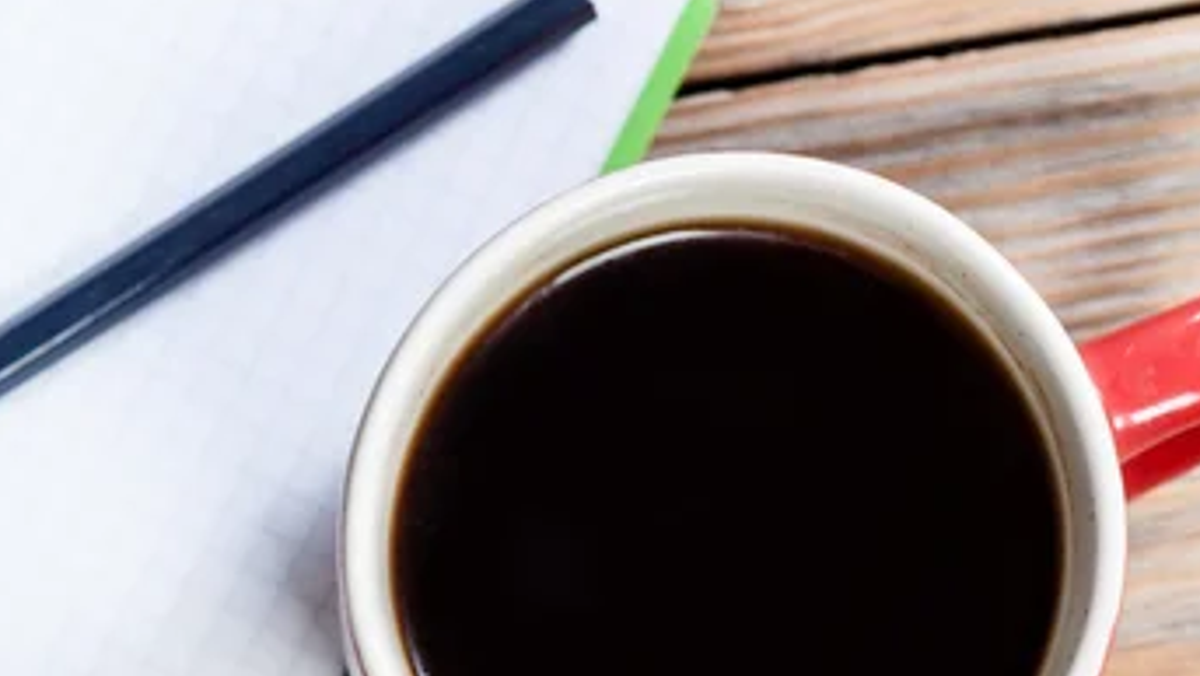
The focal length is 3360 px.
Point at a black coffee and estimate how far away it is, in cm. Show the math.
Pixel: (729, 555)
Opposite edges: (400, 611), (1058, 492)
Span in pixels = sqrt((1058 - 400)**2 + (611 - 492)**2) = 669 px
Physical span ~ 8.5 cm
Depth = focal length * physical span / span in pixels = 3360 * 8.5 / 669 = 42.7 cm
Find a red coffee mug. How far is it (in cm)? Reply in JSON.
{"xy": [1075, 394], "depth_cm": 40.4}
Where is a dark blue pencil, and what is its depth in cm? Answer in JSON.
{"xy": [85, 309], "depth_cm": 46.7}
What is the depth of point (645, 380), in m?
0.430
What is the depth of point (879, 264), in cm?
42.1
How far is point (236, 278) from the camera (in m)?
0.473
